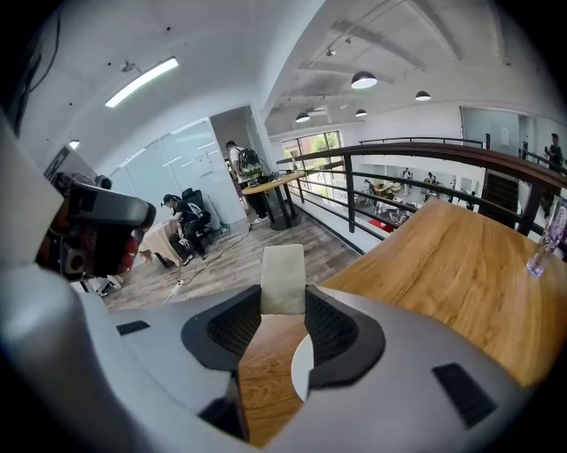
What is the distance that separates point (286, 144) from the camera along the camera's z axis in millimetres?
5404

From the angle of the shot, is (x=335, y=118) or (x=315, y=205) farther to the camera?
(x=335, y=118)

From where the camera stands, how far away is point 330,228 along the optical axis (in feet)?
5.38

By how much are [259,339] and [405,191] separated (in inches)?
348.45

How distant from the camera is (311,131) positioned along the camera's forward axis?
5184 millimetres

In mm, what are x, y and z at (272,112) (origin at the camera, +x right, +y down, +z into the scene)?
(-426, -4168, 4196)

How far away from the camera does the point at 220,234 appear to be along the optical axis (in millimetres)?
2606

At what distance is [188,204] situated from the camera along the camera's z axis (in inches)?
83.12

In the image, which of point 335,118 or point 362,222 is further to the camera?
point 335,118

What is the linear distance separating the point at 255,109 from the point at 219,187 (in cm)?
181.5

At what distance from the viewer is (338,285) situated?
27.6 centimetres

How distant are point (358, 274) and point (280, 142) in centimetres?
593.8

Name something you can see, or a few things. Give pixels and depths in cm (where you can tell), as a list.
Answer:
- clear bottle (545,240)
- round high table (267,188): 158.4 cm
- block (283,277)
- dark railing (399,169)
- plate (301,367)

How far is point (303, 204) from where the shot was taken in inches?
97.57

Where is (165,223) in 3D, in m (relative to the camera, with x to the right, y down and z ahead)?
(-2.047, -0.002, 1.879)

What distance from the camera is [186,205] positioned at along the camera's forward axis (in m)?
2.07

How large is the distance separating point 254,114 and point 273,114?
8.768 feet

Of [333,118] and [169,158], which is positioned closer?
[169,158]
